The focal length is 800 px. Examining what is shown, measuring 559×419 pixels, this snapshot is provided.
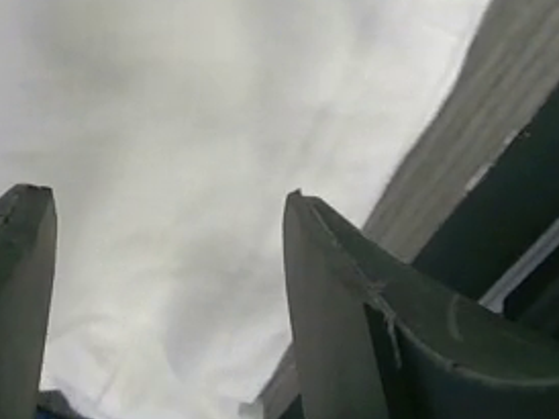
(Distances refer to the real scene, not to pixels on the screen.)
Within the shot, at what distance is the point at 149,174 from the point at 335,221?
114mm

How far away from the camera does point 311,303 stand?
0.386 feet

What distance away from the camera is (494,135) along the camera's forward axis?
0.688ft

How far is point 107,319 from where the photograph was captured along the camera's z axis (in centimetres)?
26.5

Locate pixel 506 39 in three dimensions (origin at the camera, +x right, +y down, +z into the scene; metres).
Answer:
(0.052, -0.040, 0.189)

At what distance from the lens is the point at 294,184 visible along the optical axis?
0.225 metres

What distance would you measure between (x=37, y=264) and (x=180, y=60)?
87 mm

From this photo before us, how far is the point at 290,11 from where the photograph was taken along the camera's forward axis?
0.187 meters

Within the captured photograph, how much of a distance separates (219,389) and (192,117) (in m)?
0.100

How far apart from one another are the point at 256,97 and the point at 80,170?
59 mm

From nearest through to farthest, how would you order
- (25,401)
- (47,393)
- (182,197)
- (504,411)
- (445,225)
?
1. (504,411)
2. (25,401)
3. (182,197)
4. (445,225)
5. (47,393)

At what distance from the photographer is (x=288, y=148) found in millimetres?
217

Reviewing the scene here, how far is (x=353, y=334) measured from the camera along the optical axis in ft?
0.302

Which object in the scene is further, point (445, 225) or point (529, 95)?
point (445, 225)

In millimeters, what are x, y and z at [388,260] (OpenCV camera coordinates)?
(14, 6, 109)

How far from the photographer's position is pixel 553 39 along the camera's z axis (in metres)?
0.189

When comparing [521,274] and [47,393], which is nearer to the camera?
[521,274]

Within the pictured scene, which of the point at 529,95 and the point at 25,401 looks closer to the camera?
the point at 25,401

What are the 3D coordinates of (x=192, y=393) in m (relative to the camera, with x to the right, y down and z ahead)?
(-0.029, 0.059, 0.268)

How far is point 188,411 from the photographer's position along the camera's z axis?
27.0 cm

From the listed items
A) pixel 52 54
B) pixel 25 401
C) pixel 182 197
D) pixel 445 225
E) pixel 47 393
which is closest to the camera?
pixel 25 401

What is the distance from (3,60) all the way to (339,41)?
0.087 m

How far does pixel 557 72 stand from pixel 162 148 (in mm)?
102
